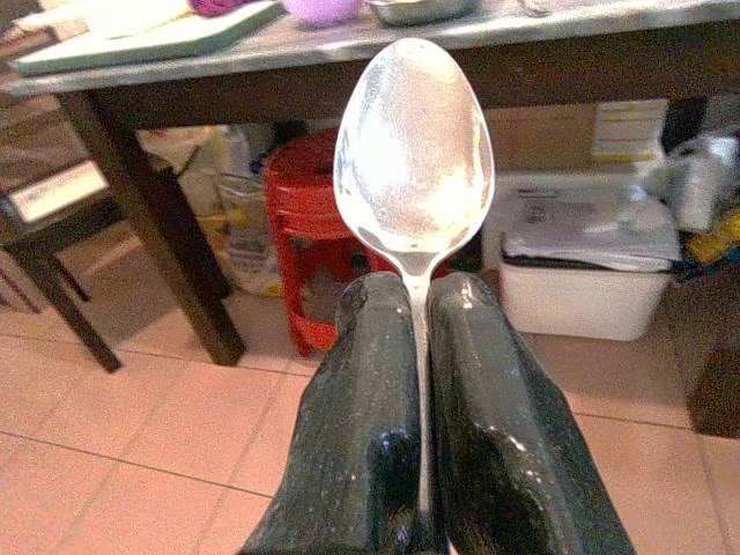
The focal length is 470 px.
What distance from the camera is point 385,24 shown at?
20.84 inches

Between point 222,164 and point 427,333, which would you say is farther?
point 222,164

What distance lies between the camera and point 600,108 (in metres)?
0.92

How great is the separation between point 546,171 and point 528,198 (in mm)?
74

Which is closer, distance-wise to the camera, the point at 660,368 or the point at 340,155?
the point at 340,155

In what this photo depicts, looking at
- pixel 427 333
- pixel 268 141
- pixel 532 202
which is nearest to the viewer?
pixel 427 333

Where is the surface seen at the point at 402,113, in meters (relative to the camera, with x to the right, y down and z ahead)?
(0.009, -0.040, 0.118)

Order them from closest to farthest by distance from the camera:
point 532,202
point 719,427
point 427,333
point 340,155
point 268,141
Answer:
point 427,333 < point 340,155 < point 719,427 < point 532,202 < point 268,141

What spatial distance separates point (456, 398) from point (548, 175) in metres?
1.03

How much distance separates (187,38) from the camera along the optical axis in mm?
597

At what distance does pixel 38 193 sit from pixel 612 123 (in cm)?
127.6

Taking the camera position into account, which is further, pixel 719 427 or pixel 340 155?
pixel 719 427

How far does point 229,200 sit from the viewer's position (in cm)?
113.6

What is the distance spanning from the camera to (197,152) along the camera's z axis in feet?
3.87

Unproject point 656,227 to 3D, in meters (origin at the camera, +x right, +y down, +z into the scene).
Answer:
(0.523, -0.079, 0.845)

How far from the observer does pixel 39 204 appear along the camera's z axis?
104.7 centimetres

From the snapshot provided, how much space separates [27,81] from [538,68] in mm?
712

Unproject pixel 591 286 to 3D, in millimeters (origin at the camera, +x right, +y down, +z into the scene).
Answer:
(427, 29, 893)

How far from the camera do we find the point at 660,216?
0.85 meters

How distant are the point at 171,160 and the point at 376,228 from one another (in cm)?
123.5

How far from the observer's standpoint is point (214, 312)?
1.02 metres

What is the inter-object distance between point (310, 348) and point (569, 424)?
1078 mm

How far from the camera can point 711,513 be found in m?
0.72
